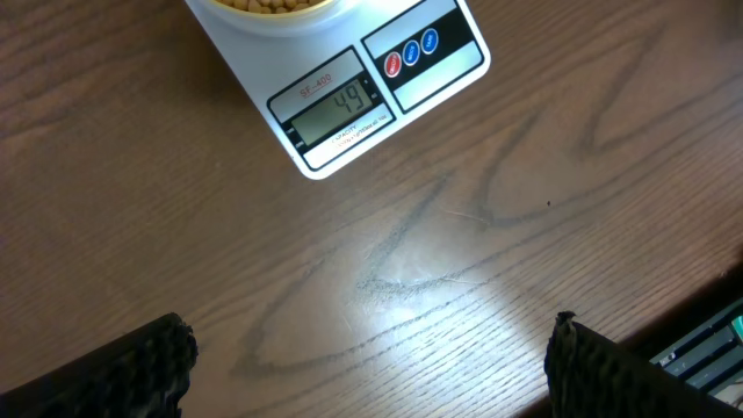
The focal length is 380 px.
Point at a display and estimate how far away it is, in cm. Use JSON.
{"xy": [341, 106], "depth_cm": 24.9}
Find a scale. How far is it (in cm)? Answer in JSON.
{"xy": [341, 83], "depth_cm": 24.4}
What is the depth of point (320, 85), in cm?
24.3
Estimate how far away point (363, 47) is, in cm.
24.2
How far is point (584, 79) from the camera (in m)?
0.277
